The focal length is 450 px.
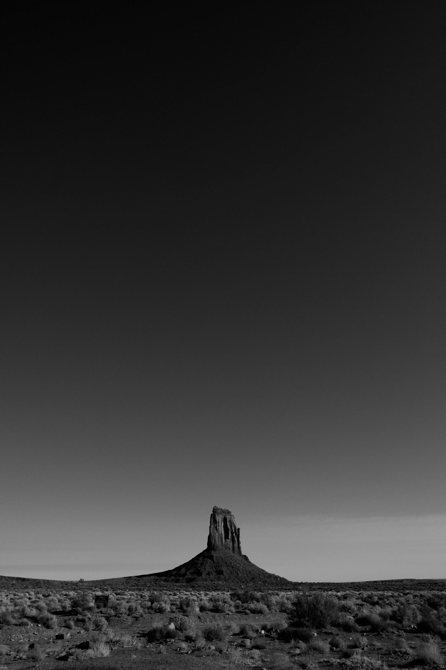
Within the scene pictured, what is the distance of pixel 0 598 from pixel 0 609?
14.5 metres

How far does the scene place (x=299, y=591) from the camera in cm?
6556

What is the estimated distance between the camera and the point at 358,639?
21.1 metres

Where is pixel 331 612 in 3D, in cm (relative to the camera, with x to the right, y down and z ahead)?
(661, 1690, 2727)

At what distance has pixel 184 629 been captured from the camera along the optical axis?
2416 cm

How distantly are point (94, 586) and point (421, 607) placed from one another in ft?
204

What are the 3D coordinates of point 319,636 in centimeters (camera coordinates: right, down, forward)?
(512, 1591, 2361)

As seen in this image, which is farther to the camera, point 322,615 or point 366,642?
point 322,615

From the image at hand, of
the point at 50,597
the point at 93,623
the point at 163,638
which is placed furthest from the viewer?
the point at 50,597

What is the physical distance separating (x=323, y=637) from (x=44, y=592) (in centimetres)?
4508

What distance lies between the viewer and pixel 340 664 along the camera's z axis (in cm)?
1714

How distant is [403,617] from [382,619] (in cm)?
305

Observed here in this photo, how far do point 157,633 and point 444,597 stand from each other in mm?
35170

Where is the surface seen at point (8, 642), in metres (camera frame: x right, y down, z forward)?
(-10.41, 14.89, 21.67)

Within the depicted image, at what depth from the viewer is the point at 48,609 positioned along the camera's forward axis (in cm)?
3356

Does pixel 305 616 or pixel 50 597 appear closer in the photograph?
pixel 305 616

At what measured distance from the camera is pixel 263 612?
113ft

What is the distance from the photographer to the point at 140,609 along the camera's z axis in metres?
32.4

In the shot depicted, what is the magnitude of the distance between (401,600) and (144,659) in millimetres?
38181

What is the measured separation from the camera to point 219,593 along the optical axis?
59125 millimetres

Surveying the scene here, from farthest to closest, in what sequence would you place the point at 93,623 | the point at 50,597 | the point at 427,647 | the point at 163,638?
the point at 50,597, the point at 93,623, the point at 163,638, the point at 427,647

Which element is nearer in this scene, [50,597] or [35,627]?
[35,627]

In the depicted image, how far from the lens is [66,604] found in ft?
120
